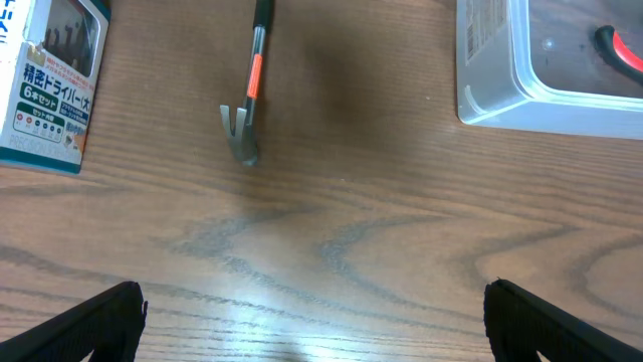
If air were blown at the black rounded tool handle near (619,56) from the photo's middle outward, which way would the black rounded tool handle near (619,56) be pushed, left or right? right
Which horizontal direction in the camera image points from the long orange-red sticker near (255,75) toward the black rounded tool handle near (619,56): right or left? right
